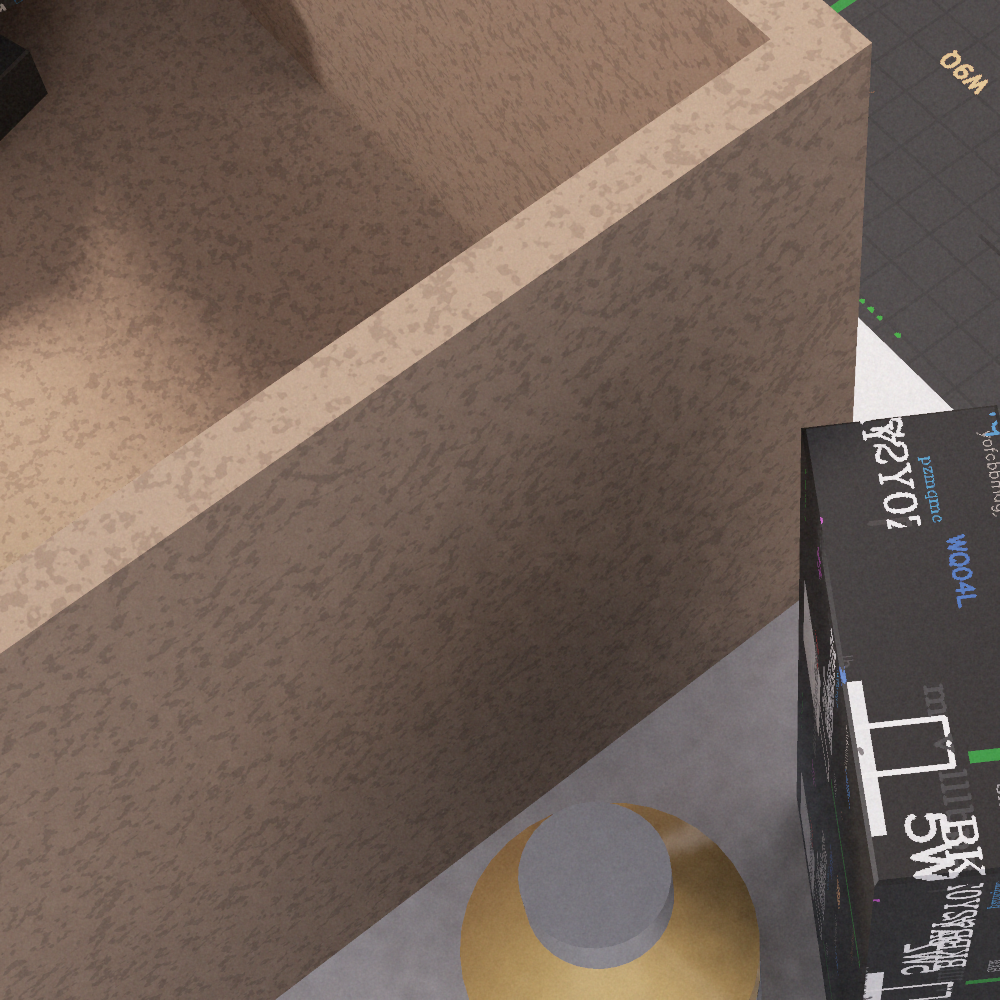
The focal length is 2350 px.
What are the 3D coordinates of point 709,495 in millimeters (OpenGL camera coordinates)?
(49, 1, -551)

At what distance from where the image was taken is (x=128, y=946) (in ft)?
1.712

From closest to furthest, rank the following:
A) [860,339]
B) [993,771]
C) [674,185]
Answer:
1. [993,771]
2. [674,185]
3. [860,339]

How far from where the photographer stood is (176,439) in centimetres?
68.0

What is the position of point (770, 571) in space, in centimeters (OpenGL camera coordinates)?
(7.0, -1.9, -60.9)

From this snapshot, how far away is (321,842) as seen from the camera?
549 mm

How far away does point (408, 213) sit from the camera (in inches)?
27.96

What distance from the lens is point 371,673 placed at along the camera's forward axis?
0.503 m

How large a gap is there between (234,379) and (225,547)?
264 mm

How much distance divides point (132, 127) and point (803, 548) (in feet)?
1.115

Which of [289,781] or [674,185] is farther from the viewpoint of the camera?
[289,781]

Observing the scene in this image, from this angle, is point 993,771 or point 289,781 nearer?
point 993,771

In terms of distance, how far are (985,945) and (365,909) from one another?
0.205 m

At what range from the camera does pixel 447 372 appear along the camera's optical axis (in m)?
0.435

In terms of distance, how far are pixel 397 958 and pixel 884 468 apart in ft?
0.744

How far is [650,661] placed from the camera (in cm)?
60.0

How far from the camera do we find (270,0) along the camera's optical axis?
2.384ft

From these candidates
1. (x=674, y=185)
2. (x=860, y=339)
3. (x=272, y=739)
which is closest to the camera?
(x=674, y=185)

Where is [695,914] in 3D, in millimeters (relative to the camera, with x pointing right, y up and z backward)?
(40, -84, -477)

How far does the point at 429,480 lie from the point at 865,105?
0.114 metres

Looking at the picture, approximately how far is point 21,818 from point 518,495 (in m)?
0.120

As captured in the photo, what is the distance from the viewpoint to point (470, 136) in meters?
0.643
